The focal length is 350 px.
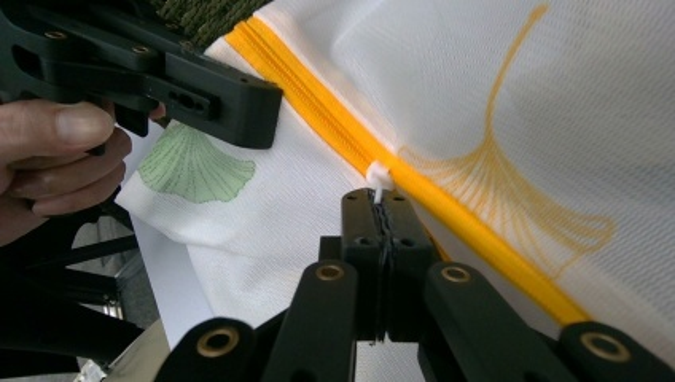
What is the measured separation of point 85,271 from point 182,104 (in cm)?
149.4

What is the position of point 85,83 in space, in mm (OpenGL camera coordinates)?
(-70, 30, -96)

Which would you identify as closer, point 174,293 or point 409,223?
point 409,223

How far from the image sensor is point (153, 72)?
0.103m

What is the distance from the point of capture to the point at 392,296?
0.072 m

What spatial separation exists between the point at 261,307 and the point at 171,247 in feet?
0.319

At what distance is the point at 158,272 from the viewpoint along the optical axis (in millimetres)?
214

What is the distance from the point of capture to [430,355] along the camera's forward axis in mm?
65

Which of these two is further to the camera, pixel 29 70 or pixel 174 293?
pixel 174 293

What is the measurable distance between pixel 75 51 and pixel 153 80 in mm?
19

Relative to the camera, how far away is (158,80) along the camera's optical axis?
0.101m

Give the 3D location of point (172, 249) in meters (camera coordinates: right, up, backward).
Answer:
(-0.102, -0.036, -0.215)

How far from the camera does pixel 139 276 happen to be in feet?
3.937

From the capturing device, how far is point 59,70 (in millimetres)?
92

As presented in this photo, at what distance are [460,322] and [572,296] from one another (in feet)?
0.226

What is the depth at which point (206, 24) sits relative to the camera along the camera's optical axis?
8.22 inches

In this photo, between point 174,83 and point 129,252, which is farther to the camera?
point 129,252
